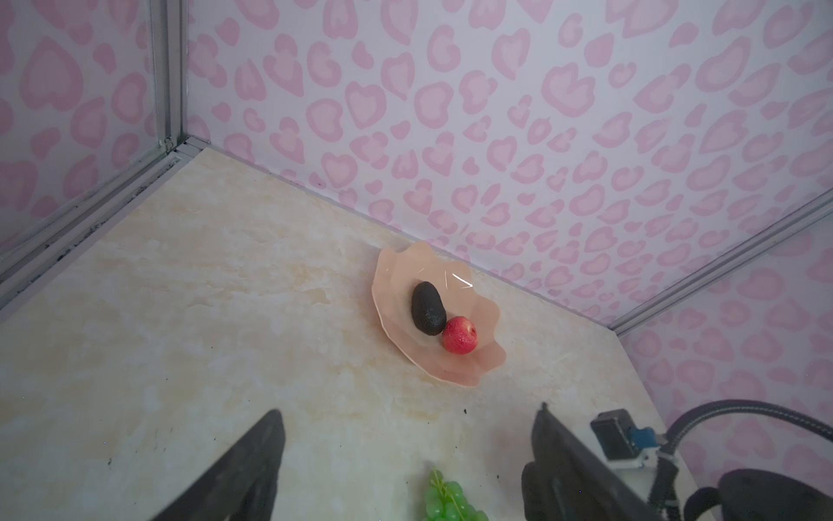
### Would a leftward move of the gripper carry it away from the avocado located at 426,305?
yes

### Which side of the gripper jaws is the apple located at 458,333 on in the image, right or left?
right

